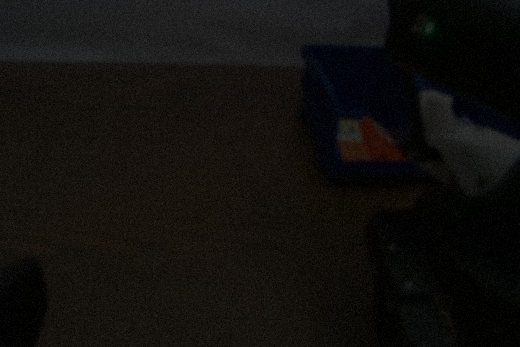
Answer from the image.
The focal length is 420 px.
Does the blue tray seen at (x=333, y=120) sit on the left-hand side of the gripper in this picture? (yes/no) No.
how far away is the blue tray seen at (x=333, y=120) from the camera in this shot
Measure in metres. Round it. 0.37 metres.
